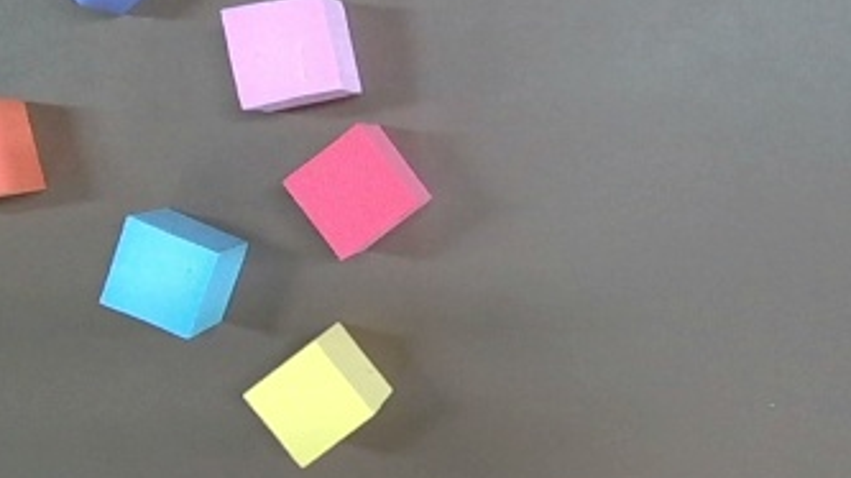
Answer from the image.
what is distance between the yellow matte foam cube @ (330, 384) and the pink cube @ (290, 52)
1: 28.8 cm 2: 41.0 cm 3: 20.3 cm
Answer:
3
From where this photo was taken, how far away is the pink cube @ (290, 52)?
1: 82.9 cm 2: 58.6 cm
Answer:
2
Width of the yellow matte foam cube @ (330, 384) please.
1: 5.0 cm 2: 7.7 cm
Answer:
2
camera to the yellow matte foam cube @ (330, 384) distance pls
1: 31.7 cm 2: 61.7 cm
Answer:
2
